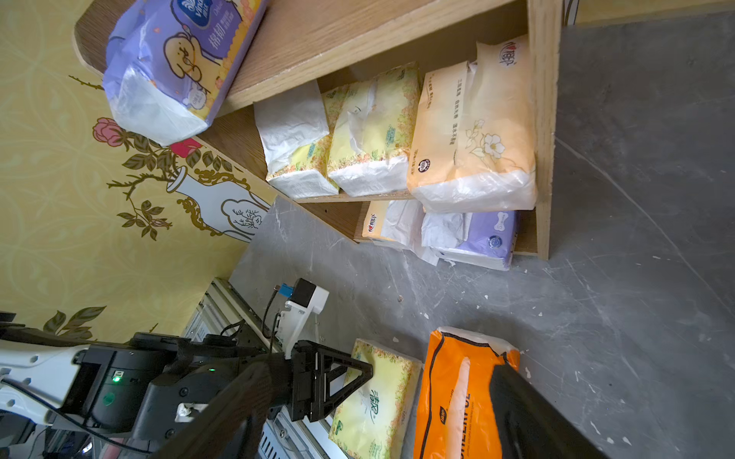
- Next target the pale yellow tissue pack at [371, 416]: what gripper-frame move gets the fingertips there? Report lengths in centimetres. Reply in plain English.
- The fingertips need to go 0.7 centimetres to the left, 25.1 centimetres down and 13.0 centimetres forward.
- tool tip to the orange pack at [455, 416], distance please
Report lengths in centimetres. Reply in plain English.
- approx 22.2 centimetres
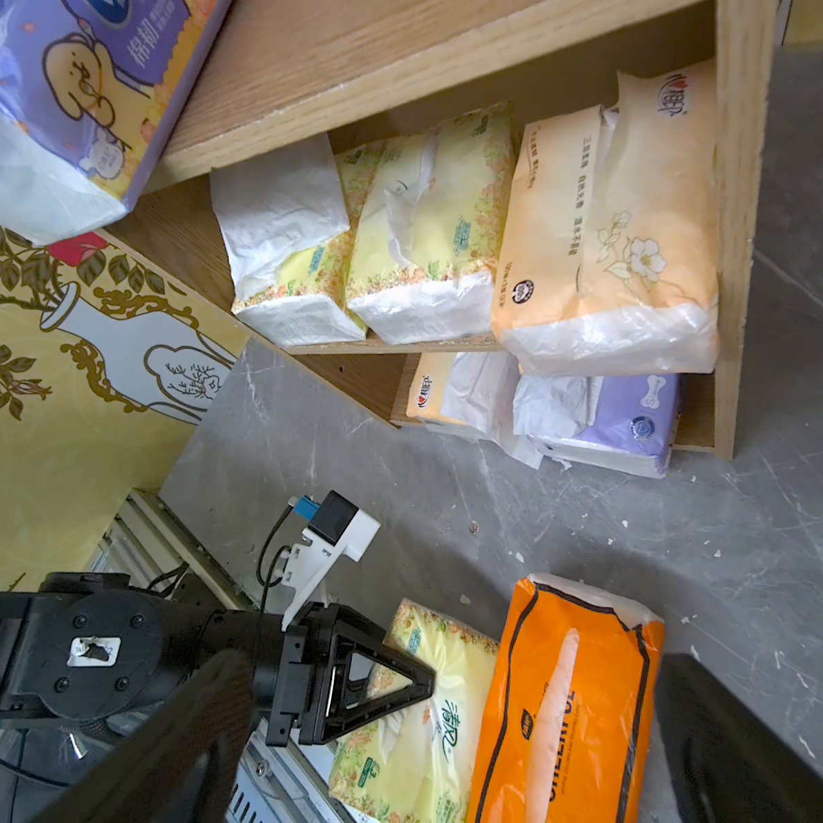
- Next target the pale yellow tissue pack at [400, 773]: what gripper-frame move gets the fingertips there? Report lengths in centimetres. Reply in plain English.
- The fingertips need to go 3.2 centimetres to the left, 26.0 centimetres down and 11.9 centimetres forward.
- tool tip to the orange pack at [570, 704], distance please
Report lengths in centimetres. Reply in plain English.
- approx 21.9 centimetres
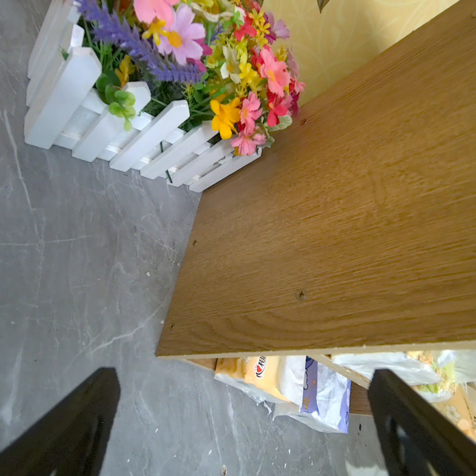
- Next target the flower planter at [68, 118]: what gripper-frame move gets the fingertips there? Report lengths in centimetres. Reply in plain English.
- The fingertips need to go 13.5 centimetres to the left, 6.8 centimetres up and 16.4 centimetres forward.
